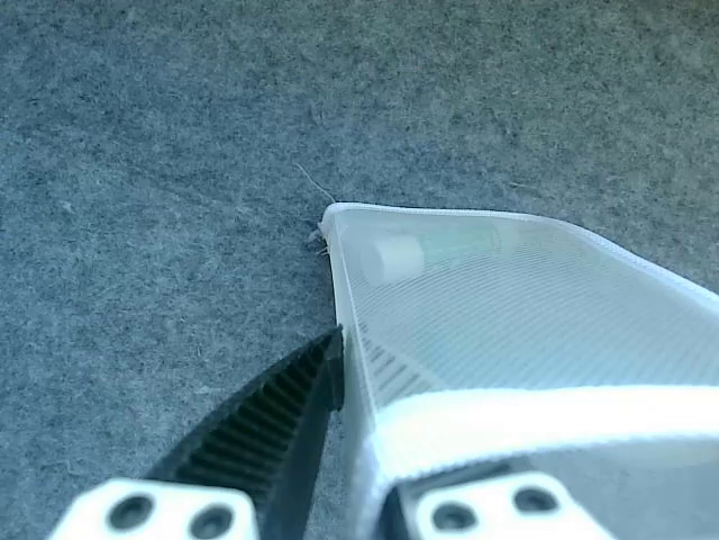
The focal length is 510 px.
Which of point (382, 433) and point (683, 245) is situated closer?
point (382, 433)

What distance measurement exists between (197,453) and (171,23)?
0.284 metres

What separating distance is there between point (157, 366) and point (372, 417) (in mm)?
217

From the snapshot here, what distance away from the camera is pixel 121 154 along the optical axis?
290mm

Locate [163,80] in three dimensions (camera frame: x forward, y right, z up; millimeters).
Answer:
(294, -114, 109)

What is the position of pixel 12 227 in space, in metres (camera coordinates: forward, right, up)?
(0.283, -0.194, 0.023)

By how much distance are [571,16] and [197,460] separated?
1.076 feet

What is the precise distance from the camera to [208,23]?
0.297 meters

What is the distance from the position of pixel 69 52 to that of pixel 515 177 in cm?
26.8

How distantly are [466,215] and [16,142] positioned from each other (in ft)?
0.852

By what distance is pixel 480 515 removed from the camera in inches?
2.87

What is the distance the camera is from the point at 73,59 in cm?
29.2

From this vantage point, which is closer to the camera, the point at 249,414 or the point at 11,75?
the point at 249,414

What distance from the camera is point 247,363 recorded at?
0.927ft

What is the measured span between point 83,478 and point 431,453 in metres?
0.261

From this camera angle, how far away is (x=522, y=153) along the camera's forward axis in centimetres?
30.2

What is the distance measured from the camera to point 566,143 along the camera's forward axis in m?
0.304

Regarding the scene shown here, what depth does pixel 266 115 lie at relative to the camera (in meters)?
0.297

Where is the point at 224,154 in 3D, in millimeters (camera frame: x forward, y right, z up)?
(294, -80, 66)

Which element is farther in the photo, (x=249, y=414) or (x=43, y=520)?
(x=43, y=520)

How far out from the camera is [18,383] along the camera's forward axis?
0.276 metres
